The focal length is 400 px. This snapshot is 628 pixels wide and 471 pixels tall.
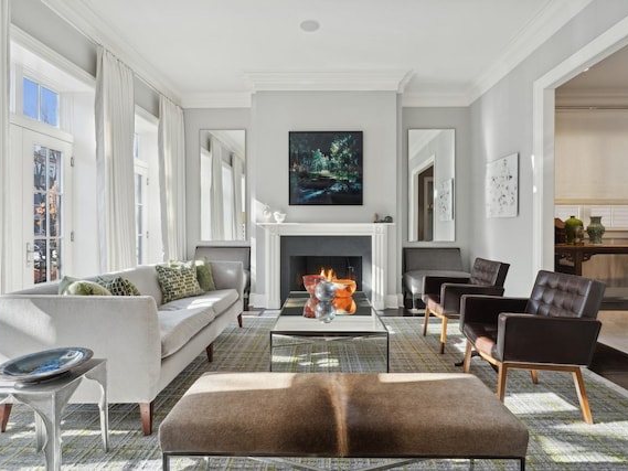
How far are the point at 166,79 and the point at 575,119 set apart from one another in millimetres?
5591

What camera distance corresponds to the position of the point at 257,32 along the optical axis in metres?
4.12

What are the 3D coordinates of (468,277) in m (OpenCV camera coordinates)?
(1.91, 0.52, 4.88)

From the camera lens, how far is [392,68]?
5.01 metres

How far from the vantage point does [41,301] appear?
2139 millimetres

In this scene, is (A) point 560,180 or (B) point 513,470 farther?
(A) point 560,180

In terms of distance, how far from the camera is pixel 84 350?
5.95 ft

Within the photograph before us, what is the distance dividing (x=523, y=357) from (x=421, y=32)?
3350 millimetres

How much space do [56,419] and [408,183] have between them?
16.8ft

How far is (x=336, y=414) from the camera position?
1476 millimetres

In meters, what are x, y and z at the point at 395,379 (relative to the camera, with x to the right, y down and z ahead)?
(0.37, 0.65, 1.77)

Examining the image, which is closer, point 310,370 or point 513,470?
point 513,470

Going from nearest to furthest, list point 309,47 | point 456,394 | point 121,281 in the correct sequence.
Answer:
point 456,394
point 121,281
point 309,47

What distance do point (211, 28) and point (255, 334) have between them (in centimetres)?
312

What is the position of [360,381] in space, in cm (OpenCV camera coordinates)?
(21, 64, 176)

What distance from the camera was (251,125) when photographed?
563cm

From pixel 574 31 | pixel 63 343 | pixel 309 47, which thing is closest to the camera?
pixel 63 343

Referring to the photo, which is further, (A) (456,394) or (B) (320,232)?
(B) (320,232)

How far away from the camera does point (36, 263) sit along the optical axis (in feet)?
11.8

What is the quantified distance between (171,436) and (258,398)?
33cm

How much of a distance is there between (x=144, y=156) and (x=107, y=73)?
5.79ft

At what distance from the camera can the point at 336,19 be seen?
12.6ft

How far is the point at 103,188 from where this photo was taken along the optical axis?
3.98 m
